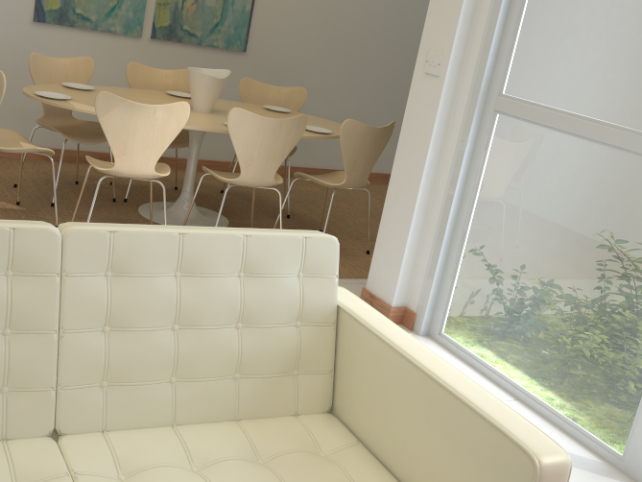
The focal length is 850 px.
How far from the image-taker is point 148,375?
2102mm

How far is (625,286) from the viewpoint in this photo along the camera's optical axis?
3435mm

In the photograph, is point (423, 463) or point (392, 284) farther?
point (392, 284)

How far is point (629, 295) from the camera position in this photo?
135 inches

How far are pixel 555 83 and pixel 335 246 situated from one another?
6.02ft

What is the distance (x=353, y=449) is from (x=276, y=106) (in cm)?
445

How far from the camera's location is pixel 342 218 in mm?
6496

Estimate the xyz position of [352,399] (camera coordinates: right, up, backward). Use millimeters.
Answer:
(85, -431, -2322)

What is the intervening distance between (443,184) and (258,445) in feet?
7.81

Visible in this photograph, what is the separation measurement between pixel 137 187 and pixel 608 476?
3956 mm

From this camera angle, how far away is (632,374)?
3.40 m

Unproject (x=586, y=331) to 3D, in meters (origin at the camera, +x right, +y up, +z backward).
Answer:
(1.09, -0.37, -3.59)

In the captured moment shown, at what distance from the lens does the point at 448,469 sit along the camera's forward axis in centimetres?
198

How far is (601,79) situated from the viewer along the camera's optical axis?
3553 mm

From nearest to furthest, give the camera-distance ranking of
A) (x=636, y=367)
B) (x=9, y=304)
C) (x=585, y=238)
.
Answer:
(x=9, y=304), (x=636, y=367), (x=585, y=238)

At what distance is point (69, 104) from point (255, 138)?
3.57 ft

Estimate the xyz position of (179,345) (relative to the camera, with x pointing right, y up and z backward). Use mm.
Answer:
(-359, -265, -2143)

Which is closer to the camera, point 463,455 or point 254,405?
point 463,455

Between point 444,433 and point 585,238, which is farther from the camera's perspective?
point 585,238

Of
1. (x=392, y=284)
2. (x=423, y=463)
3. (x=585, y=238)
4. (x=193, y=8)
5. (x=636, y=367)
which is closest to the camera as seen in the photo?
(x=423, y=463)

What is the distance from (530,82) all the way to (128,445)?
2.63 m

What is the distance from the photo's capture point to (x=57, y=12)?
6.08 metres

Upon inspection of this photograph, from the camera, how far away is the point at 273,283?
2.28m
